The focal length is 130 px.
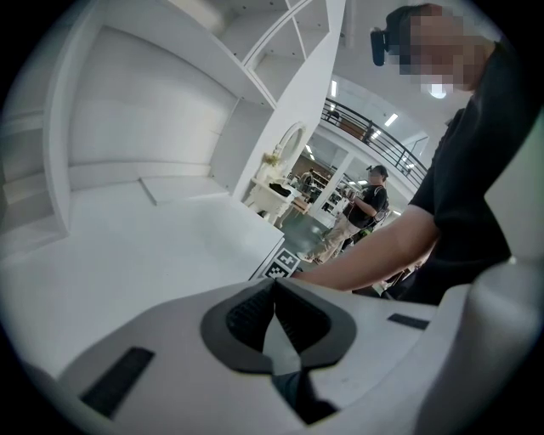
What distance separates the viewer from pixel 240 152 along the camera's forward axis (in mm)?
616

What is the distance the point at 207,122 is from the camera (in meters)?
0.508

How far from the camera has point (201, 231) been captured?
0.390 m

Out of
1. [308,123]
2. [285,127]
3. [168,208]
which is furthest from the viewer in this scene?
[308,123]

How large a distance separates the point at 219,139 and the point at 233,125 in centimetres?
11.6

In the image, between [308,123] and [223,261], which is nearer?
[223,261]

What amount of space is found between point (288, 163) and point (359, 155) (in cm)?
288.0

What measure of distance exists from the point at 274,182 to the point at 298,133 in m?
0.775

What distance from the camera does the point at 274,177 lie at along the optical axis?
1.419 meters

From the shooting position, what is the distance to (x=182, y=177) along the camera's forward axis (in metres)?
0.553

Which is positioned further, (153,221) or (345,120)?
(345,120)

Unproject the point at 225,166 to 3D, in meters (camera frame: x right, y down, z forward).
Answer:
(-0.265, -0.292, 0.669)

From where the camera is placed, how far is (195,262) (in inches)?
11.62

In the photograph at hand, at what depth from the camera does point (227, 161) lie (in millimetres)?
656

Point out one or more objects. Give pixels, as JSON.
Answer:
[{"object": "oval mirror", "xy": [286, 146]}]

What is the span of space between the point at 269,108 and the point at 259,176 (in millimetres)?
806

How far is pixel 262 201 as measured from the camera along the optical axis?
133.0cm

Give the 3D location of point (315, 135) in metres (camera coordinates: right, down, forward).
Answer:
(1.423, -2.774, 3.719)
